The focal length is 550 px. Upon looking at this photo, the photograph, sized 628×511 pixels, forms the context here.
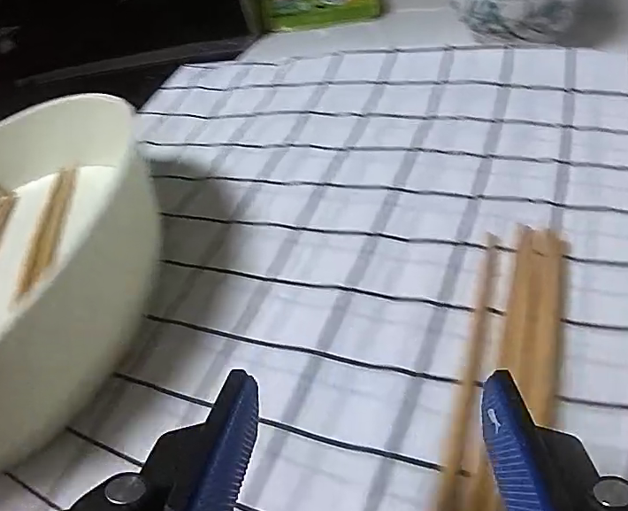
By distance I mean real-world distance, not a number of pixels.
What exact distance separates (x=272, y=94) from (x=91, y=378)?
10.98 inches

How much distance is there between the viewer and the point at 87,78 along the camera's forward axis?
26.56 inches

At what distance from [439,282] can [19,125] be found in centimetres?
34.3

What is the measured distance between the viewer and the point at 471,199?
289mm

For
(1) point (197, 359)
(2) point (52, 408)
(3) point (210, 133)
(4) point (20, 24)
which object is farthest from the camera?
(4) point (20, 24)

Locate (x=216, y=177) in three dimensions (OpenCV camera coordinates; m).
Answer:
(-0.068, -0.054, 0.373)

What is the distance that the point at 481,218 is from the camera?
0.277 m

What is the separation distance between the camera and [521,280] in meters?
0.238

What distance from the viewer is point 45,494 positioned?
218mm

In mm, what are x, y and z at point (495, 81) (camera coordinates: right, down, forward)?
(127, -125, 358)

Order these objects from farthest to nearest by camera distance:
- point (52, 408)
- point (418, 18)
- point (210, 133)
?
point (418, 18)
point (210, 133)
point (52, 408)

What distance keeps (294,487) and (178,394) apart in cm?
7.8

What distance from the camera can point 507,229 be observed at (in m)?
0.266

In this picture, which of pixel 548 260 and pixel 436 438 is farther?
pixel 548 260

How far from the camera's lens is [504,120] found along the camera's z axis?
33.4cm

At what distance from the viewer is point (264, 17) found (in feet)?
1.845

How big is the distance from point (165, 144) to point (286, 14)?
229mm

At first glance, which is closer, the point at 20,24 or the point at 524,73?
the point at 524,73

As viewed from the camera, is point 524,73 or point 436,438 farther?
point 524,73

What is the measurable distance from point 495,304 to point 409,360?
0.157 ft

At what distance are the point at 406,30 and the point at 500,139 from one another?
222 millimetres

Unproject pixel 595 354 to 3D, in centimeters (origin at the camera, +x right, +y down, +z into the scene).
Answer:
(11.7, 4.2, 20.3)

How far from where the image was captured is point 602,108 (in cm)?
31.6
